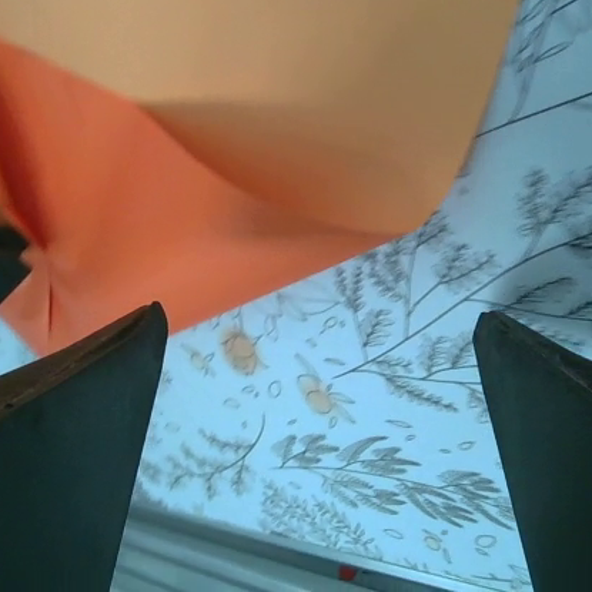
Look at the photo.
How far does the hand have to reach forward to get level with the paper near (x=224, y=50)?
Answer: Looks like 7 cm.
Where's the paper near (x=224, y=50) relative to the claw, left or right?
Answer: Confirmed: left.
